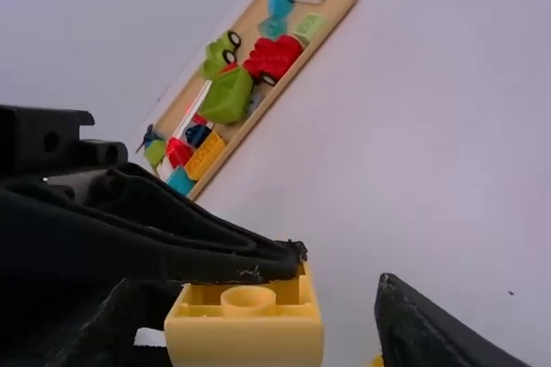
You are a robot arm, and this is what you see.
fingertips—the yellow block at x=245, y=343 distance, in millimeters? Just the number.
23

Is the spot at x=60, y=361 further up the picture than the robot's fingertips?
no

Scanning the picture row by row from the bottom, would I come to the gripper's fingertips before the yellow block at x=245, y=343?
no

